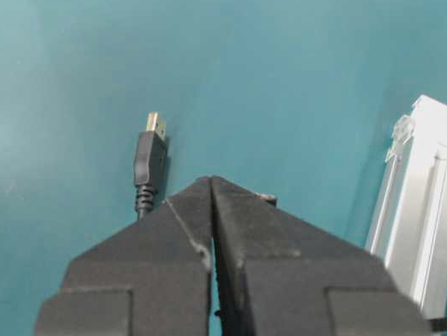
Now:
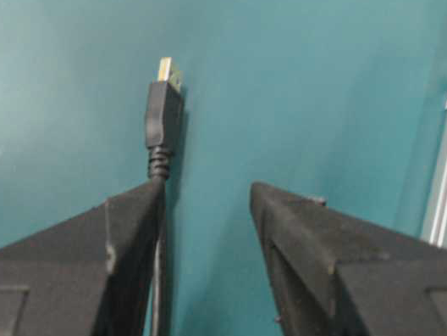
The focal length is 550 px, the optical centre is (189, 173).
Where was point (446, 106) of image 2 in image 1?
[385, 160]
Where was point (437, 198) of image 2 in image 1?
[374, 236]
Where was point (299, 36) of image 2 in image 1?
[264, 98]
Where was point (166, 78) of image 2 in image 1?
[153, 128]
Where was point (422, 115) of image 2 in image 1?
[365, 168]
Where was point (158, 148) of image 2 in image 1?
[144, 187]
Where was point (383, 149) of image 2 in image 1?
[331, 195]
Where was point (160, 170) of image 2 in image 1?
[146, 205]
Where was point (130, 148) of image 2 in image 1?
[120, 187]
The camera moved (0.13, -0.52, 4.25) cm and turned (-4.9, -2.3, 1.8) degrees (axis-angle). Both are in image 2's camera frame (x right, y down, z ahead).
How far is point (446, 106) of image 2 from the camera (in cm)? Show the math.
Match in image 1: (385, 160)
Lens distortion: small
Corrected for the turn = (385, 160) rotated by (4.9, 2.3, -1.8) degrees = (410, 106)
Shift in x = 410 − 446 = -36 px
Pixels from centre = 410 − 189 = 221 px
Depth = (focal length × move right − pixels from centre × move ahead) ÷ shift = (550 × 0.13 − 221 × 4.25) ÷ (-36) = (71.5 − 939.25) ÷ (-36) = -867.75 ÷ (-36) = 24.1 cm
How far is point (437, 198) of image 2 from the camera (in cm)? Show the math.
Match in image 1: (374, 236)
Lens distortion: small
Corrected for the turn = (374, 236) rotated by (4.9, 2.3, -1.8) degrees = (399, 183)
Shift in x = 399 − 437 = -38 px
Pixels from centre = 399 − 189 = 210 px
Depth = (focal length × move right − pixels from centre × move ahead) ÷ shift = (550 × 0.13 − 210 × 4.25) ÷ (-38) = (71.5 − 892.5) ÷ (-38) = -821 ÷ (-38) = 21.6 cm
